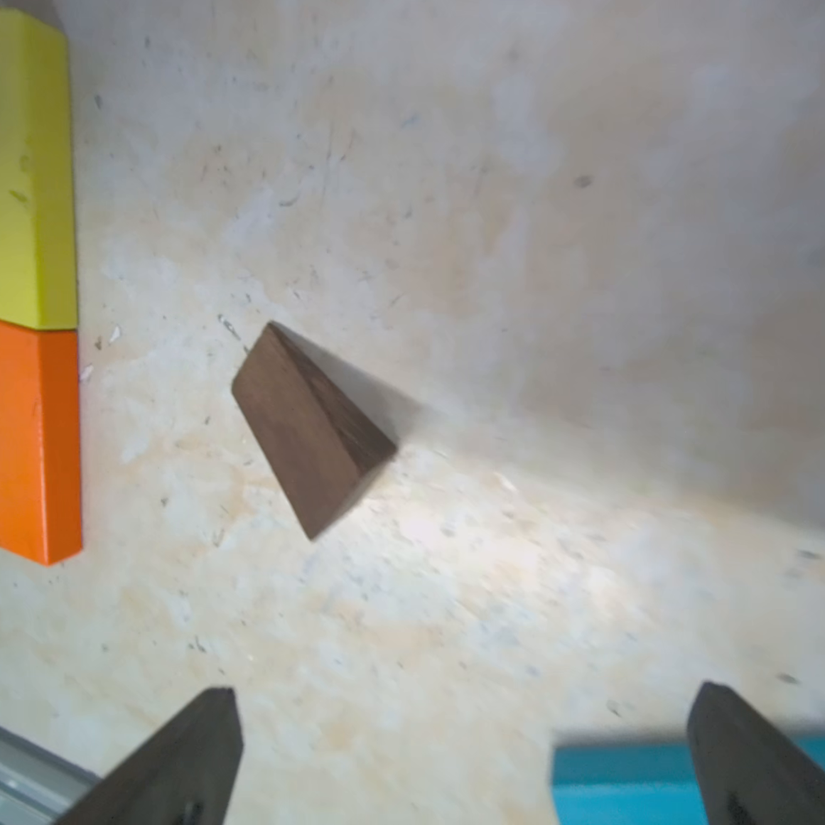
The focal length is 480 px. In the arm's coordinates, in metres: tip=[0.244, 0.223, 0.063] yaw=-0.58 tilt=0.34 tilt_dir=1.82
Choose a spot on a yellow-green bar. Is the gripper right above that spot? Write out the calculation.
Yellow-green bar: pixel (7, 47)
Spot straight below the gripper: (520, 550)
Gap right in the image ~ -0.154 m
Gap up in the image ~ 0.140 m
Image right, in the arm's axes = (cos(yaw), sin(yaw)) = (cos(-0.58), sin(-0.58)) = (0.836, -0.548)
Image up, in the arm's axes = (-sin(yaw), cos(yaw)) = (0.548, 0.836)
Move = gap right * image right + gap up * image up = -0.154 * (0.836, -0.548) + 0.140 * (0.548, 0.836) = (-0.052, 0.201) m
Target = tip + move = (0.244, 0.223) + (-0.052, 0.201) = (0.192, 0.424) m
Distance to move = sqrt((-0.052)**2 + 0.201**2) = 0.208 m
Lined up (within 0.02 m)? 0.208 >= 0.02, so no
